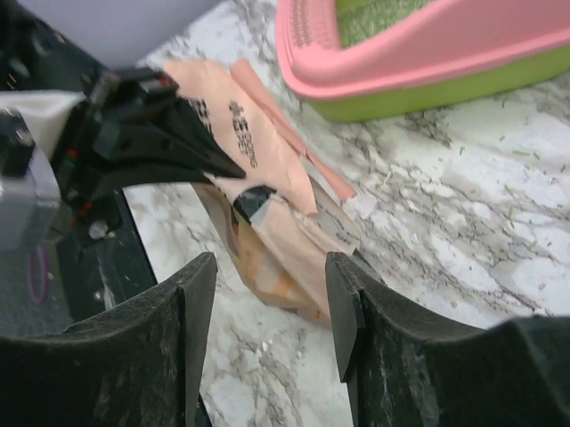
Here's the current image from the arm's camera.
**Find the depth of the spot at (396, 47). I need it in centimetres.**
Looks like 33.6 centimetres.

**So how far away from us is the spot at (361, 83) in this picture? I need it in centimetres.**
Maybe 36.6 centimetres.

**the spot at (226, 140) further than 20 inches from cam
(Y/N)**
N

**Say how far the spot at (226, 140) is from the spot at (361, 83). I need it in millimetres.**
I'd say 168 millimetres.

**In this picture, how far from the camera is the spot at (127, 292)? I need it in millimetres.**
448 millimetres.

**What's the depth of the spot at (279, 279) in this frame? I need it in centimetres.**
Looks like 27.0 centimetres.

